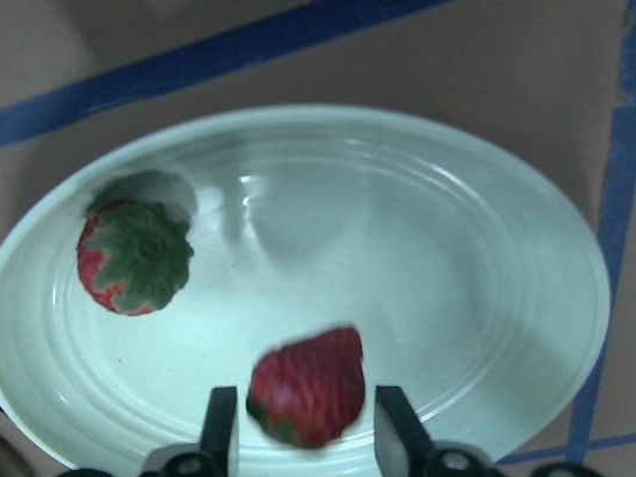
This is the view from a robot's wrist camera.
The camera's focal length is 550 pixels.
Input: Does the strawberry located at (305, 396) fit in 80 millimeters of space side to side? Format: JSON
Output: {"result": true}
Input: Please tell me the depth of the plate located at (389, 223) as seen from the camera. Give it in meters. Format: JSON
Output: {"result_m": 0.162}
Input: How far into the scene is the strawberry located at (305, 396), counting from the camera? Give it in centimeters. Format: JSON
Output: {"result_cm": 14.6}
